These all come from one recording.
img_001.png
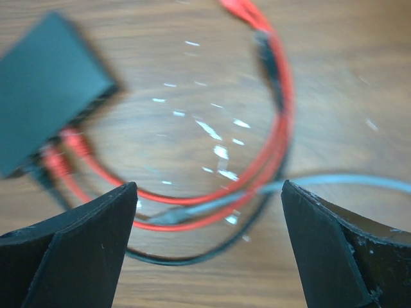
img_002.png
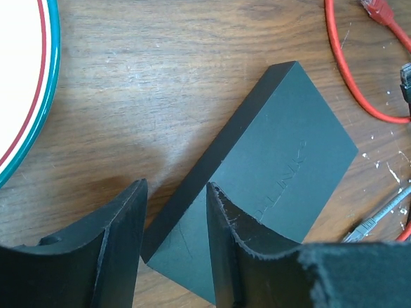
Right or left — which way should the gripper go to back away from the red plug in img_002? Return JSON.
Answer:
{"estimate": "left"}
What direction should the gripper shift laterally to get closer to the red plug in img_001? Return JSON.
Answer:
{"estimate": "left"}
